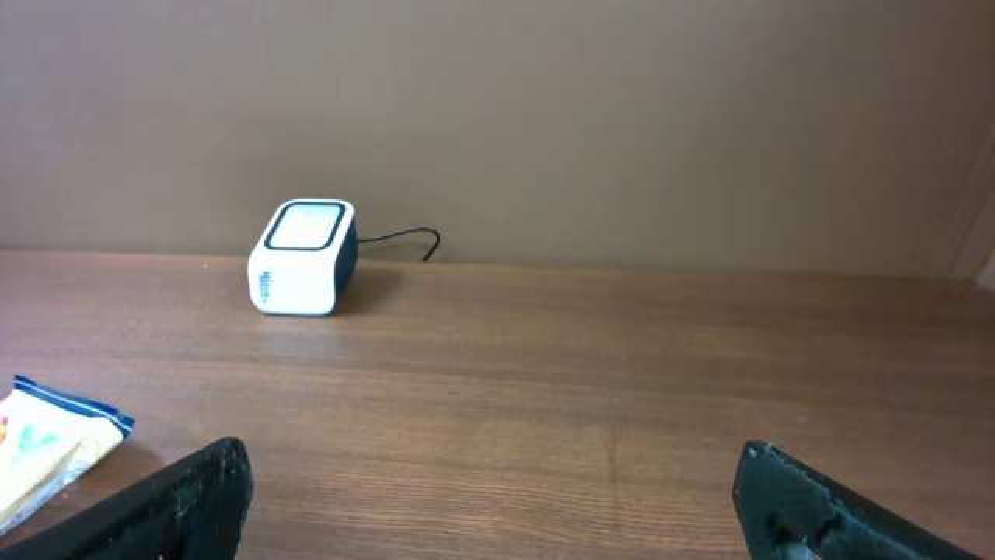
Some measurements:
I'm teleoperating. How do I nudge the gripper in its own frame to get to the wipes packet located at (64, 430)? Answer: The hand-frame displacement from the fingertips to the wipes packet located at (64, 430) is 27.0 cm left, 14.5 cm down and 17.2 cm forward.
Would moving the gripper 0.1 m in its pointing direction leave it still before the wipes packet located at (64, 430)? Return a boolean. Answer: True
